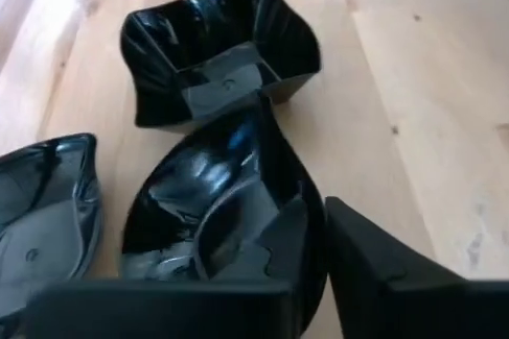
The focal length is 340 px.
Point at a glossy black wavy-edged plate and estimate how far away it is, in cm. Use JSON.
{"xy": [222, 45], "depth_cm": 19.4}
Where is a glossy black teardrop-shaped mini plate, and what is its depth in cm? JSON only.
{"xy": [229, 180], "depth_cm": 12.7}
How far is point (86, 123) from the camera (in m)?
0.189
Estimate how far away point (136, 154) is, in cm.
17.4
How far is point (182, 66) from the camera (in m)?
0.189
